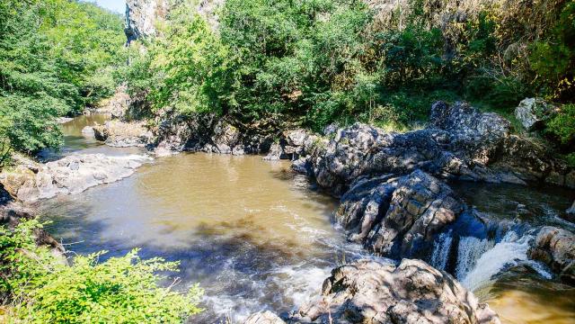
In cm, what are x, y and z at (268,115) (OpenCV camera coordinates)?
(-153, -367, 2778)

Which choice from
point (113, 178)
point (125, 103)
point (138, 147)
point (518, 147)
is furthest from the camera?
point (125, 103)

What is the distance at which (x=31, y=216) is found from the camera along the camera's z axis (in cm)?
1127

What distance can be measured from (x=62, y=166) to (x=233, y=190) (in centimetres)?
1048

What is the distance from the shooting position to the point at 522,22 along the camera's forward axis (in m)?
17.0

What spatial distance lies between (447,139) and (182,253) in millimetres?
13347

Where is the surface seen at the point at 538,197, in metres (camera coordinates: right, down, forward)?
(9.79, 1.38, 13.66)

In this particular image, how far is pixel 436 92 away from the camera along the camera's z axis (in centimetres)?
2138

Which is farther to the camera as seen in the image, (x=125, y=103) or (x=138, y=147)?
(x=125, y=103)

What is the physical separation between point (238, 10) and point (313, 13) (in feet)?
18.8

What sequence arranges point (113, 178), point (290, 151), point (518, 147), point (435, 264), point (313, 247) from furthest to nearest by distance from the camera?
point (290, 151), point (113, 178), point (518, 147), point (313, 247), point (435, 264)

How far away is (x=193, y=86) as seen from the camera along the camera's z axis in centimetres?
2848

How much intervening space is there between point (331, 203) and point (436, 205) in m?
6.29

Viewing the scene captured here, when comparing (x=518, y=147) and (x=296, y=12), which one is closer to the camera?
(x=518, y=147)

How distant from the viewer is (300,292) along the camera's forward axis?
10.5 m

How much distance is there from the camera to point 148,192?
1928 centimetres

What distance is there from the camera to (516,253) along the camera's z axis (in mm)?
9805

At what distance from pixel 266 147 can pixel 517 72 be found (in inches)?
665

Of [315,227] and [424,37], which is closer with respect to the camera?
[315,227]

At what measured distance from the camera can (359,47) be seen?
23391mm

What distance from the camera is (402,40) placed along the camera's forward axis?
73.0 ft

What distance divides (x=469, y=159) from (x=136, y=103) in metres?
31.8

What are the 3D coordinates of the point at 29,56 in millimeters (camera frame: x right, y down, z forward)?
(-16481, -6736, 22344)
